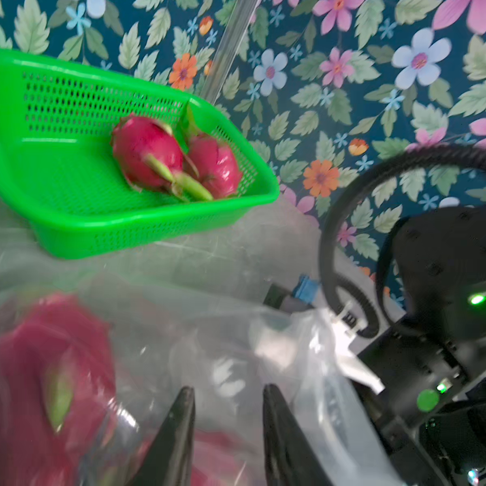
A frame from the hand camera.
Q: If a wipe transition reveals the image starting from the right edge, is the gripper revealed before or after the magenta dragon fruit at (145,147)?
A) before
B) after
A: A
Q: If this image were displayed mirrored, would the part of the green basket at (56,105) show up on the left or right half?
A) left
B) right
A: B
